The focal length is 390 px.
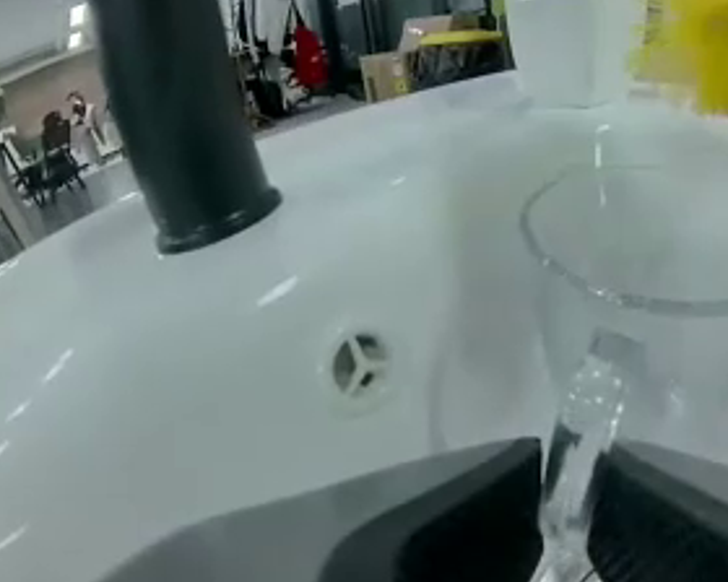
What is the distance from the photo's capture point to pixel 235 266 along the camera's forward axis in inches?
4.77

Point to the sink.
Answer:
(27, 424)

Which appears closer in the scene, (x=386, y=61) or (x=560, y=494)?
(x=560, y=494)

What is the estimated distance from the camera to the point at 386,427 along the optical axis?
0.12 m

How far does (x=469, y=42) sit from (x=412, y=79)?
54.8 cm

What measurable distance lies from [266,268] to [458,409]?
2.94 inches

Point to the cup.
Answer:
(664, 279)

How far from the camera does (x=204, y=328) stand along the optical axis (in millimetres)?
109

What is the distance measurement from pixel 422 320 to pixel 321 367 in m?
0.03

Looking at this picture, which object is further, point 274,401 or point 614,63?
point 614,63

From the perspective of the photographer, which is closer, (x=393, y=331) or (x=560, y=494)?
(x=560, y=494)

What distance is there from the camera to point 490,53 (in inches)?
66.85

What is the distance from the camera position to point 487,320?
136 millimetres

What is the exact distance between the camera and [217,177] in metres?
0.13

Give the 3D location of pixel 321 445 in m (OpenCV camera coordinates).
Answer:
(-0.013, 0.042, 0.113)

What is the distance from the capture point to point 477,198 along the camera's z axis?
141 mm

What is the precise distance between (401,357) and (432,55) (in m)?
2.14

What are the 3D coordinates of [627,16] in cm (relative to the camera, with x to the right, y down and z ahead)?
(13.4, -16.0, 15.5)

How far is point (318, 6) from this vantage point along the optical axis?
12.155ft
